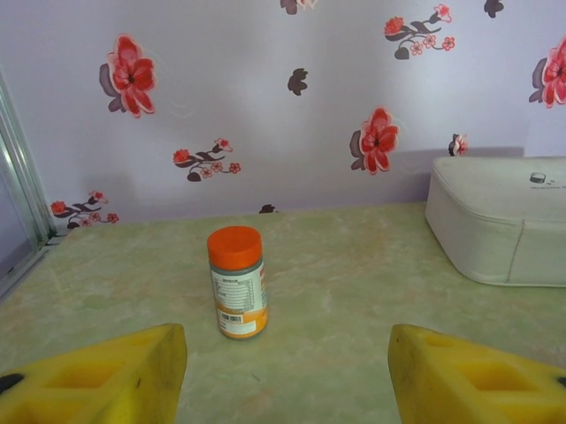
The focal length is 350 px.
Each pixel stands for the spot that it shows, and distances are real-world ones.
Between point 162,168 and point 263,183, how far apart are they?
0.593 ft

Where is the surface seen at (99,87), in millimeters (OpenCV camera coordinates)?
(-291, -198, 546)

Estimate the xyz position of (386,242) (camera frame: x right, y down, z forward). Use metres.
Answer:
(0.155, 0.046, 0.520)

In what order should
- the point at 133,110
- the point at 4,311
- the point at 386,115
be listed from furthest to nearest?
1. the point at 386,115
2. the point at 133,110
3. the point at 4,311

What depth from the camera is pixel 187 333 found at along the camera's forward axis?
0.37 m

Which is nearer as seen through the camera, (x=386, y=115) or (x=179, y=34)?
(x=179, y=34)

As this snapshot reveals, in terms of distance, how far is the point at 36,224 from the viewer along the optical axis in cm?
61.2

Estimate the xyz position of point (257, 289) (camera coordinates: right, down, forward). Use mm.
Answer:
(-25, 75, 338)

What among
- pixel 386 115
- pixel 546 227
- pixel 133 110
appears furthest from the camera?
pixel 386 115

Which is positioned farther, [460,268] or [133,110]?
[133,110]

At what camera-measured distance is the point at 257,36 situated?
535 mm

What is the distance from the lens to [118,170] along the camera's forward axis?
1.978 ft

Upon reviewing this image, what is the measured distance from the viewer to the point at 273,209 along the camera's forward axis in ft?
2.16

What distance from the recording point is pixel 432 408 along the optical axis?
69 millimetres

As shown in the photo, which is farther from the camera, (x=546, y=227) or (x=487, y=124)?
(x=487, y=124)

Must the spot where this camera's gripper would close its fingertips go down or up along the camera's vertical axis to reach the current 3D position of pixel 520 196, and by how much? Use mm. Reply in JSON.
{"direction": "up", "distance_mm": 49}

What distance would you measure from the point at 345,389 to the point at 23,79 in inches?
24.61

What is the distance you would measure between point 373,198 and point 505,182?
0.23m

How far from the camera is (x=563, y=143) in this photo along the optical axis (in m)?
0.65

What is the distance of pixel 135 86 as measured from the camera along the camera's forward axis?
549mm

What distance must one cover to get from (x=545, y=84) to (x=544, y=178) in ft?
0.79

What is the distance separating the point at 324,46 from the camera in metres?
0.55

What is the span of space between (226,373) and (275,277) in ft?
0.50

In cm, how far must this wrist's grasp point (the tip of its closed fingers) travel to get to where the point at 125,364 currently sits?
4.2

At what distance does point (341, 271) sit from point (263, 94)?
12.41 inches

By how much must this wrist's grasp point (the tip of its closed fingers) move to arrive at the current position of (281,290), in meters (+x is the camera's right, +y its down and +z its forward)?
(-0.003, 0.067, 0.334)

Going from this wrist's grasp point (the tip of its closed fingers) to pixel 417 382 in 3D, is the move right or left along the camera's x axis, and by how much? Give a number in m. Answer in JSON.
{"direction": "right", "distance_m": 0.029}
